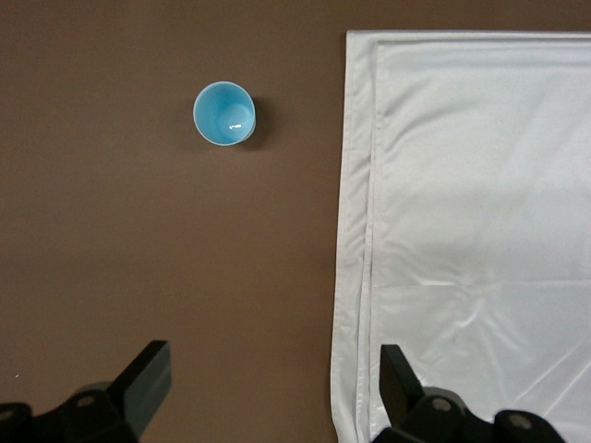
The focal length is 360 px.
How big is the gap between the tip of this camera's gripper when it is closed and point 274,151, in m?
0.402

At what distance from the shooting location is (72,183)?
53.8 centimetres

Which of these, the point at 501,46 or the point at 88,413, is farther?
the point at 501,46

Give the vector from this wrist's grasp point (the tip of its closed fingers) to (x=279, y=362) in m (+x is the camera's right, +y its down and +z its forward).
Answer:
(-0.020, 0.159, 0.413)

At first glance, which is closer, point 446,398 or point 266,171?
point 446,398

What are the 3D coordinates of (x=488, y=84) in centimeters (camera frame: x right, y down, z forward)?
(27.1, -20.0, 50.4)

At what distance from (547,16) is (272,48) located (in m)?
0.381

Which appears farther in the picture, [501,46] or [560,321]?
[560,321]

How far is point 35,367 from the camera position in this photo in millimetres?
586

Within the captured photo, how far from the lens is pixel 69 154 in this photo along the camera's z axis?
531mm

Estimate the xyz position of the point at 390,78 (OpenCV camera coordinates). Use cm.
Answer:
(13.0, -20.7, 50.4)

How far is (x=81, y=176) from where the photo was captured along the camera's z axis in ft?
1.759

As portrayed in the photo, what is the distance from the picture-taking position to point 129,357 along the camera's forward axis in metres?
0.581

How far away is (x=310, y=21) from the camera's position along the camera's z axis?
1.634ft

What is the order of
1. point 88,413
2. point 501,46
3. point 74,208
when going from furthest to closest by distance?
point 74,208
point 501,46
point 88,413

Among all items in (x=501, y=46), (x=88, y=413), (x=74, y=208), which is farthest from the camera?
(x=74, y=208)

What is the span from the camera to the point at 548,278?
547mm

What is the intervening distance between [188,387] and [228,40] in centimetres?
54.3

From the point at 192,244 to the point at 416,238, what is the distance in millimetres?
341

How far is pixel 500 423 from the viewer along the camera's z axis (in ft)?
0.313

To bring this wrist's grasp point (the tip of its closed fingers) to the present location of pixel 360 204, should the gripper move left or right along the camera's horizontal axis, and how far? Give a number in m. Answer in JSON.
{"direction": "right", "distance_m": 0.103}

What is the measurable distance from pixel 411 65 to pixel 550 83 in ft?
0.657

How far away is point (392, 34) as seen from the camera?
49.5 centimetres

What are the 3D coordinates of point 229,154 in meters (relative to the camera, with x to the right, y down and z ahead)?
(-0.102, -0.105, 0.529)

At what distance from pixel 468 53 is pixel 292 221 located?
344 mm

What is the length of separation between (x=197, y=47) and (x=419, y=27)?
31.5cm

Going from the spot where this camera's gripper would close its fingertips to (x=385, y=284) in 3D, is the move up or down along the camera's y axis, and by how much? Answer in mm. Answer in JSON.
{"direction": "down", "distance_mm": 29}
